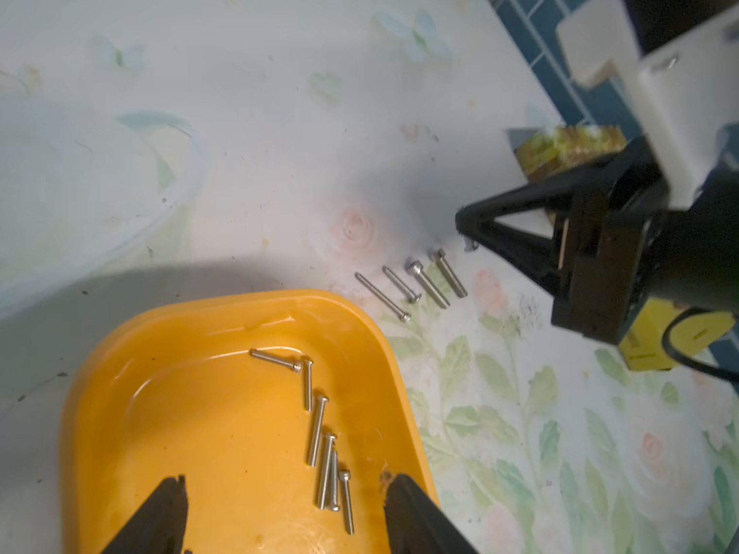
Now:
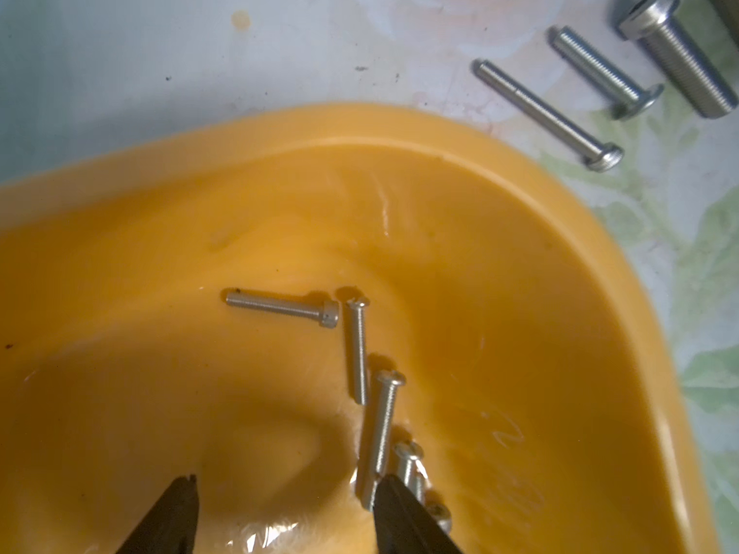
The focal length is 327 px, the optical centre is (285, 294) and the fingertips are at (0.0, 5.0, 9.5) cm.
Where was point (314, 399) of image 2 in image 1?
[288, 407]
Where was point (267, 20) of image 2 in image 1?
[275, 243]
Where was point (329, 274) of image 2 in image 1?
[297, 348]
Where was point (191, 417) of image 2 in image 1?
[229, 409]
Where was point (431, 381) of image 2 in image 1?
[340, 402]
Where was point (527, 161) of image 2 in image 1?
[374, 316]
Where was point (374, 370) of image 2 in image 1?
[316, 395]
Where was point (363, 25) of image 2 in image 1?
[313, 252]
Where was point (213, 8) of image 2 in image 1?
[255, 235]
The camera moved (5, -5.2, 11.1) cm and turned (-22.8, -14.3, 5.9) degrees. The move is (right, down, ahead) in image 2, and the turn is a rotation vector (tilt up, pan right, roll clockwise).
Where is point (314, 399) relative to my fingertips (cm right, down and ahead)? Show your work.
Match in image 1: (288, 407)
Lens distortion: small
Corrected for the turn = (288, 407) rotated by (22.8, 14.3, -5.9) degrees = (375, 269)
Disparity in y = 269 - 399 = -130 px
Pixels from centre = 269 - 294 = -25 px
Depth = (focal length * move down - pixels from centre * move ahead) / disparity = (327 * (-5.2) - (-25) * 11.1) / (-130) = (-1700.4 - (-277.5)) / (-130) = -1422.9 / (-130) = 10.9 cm
Right of the camera ≈ 1.0 cm
Down from the camera ≈ 3.3 cm
Offset = (right, down, depth) - fingertips = (1.0, 3.3, 10.9) - (0.0, 5.0, 9.5) = (1.0, -1.7, 1.4) cm
Between the fingers? no
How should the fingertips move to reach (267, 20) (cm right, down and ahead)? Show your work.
Match in image 1: (275, 243)
Lens distortion: small
Corrected for the turn = (275, 243) rotated by (22.8, 14.3, -5.9) degrees = (350, 85)
Disparity in x = 350 - 267 = 83 px
Pixels from centre = 350 - 285 = 65 px
Depth = (focal length * move right - pixels from centre * move ahead) / disparity = (327 * 5 - 65 * 11.1) / 83 = (1635 - 721.5) / 83 = 913.5 / 83 = 11.0 cm
Right of the camera ≈ -0.6 cm
Down from the camera ≈ -8.7 cm
Offset = (right, down, depth) - fingertips = (-0.6, -8.7, 11.0) - (0.0, 5.0, 9.5) = (-0.6, -13.7, 1.5) cm
Between the fingers? no
